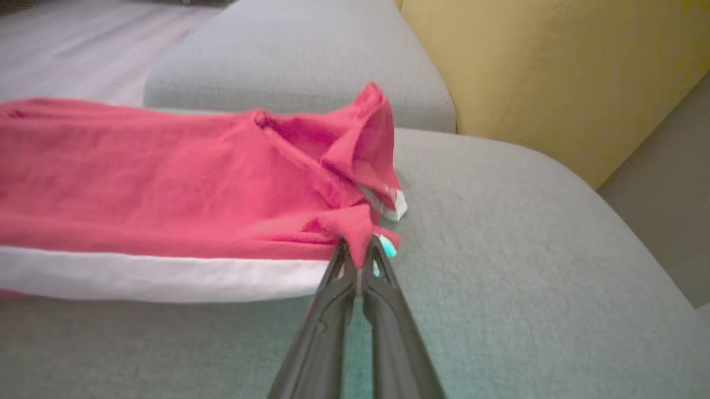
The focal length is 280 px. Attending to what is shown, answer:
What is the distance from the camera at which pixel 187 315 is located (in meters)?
0.14

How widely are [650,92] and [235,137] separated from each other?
1.895 feet

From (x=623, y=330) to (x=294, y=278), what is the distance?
22.0 centimetres

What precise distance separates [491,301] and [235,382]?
0.15 meters

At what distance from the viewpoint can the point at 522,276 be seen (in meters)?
0.19

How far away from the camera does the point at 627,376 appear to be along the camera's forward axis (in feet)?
0.49

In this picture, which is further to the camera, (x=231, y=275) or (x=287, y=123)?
(x=287, y=123)

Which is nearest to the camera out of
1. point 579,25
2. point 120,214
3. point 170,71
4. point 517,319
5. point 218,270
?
point 218,270

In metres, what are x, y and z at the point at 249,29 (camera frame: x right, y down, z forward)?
(-0.208, -0.334, 0.565)

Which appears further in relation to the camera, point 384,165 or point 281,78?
point 281,78

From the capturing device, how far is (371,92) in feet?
0.66

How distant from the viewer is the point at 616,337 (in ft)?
0.55

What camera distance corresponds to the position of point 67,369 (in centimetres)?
11.3

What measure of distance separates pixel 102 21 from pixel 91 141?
2.23m

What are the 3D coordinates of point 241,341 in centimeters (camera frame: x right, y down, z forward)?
(-5.7, 7.2, 13.3)

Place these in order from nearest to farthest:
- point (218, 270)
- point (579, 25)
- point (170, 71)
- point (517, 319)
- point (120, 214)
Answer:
point (218, 270)
point (120, 214)
point (517, 319)
point (579, 25)
point (170, 71)

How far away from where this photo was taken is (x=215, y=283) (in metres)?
0.12

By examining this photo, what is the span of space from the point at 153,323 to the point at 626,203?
0.72 meters

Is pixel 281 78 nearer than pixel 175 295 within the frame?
No

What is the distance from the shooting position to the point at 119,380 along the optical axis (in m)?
0.11

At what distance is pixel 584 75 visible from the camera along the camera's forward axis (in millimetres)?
392

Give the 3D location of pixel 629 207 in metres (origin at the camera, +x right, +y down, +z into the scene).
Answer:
(0.515, 0.013, 0.500)

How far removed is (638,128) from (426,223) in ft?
1.62
